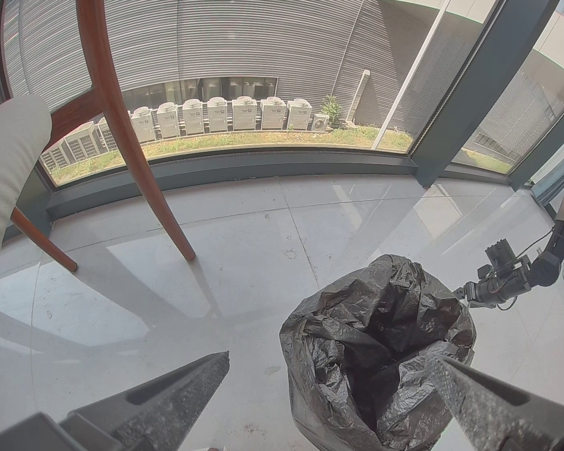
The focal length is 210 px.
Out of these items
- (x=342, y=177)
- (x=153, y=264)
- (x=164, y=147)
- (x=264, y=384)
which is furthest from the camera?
(x=342, y=177)

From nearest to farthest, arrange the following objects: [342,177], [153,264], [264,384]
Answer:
[264,384]
[153,264]
[342,177]

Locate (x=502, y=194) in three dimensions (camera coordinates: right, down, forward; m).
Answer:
(1.657, -0.319, 1.056)

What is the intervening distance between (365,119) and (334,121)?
0.126m

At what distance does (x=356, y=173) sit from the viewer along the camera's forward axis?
2.546 ft

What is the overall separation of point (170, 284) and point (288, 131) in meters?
0.569

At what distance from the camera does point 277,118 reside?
63.6cm

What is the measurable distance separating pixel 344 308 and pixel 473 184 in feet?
4.601

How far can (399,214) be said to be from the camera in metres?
0.669

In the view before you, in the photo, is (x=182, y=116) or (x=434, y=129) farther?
(x=434, y=129)

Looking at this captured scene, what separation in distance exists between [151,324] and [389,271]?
18.17 inches

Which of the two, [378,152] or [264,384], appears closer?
[264,384]

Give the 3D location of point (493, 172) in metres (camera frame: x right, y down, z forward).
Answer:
(1.610, -0.498, 1.110)

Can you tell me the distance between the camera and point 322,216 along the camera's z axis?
1.992 feet

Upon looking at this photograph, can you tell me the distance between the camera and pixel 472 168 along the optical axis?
3.317 feet

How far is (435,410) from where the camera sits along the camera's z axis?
0.413ft

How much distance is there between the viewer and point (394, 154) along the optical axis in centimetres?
84.5

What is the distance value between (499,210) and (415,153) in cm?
79.3

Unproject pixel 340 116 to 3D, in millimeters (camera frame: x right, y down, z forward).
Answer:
(187, -384, 669)

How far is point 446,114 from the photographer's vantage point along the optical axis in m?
0.621

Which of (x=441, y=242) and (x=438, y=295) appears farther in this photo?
(x=441, y=242)

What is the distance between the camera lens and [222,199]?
0.601 meters

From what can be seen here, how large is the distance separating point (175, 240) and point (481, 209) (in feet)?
4.487
